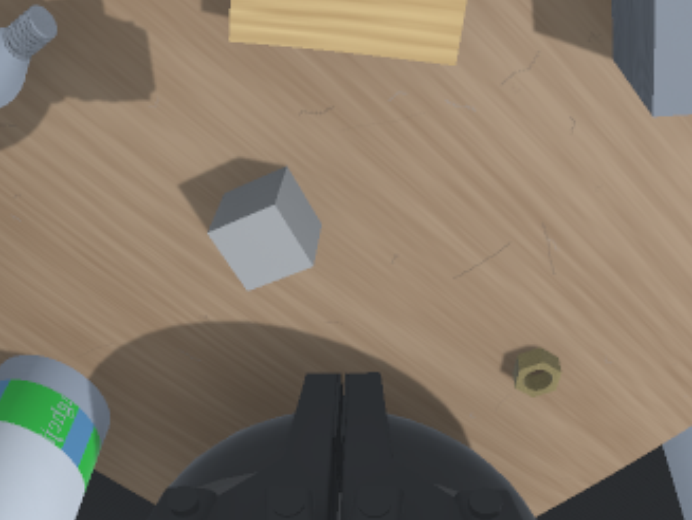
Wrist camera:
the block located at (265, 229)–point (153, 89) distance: 56 millimetres
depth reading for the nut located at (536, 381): 266 millimetres
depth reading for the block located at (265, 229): 212 millimetres
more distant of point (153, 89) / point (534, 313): point (534, 313)
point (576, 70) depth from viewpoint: 200 millimetres
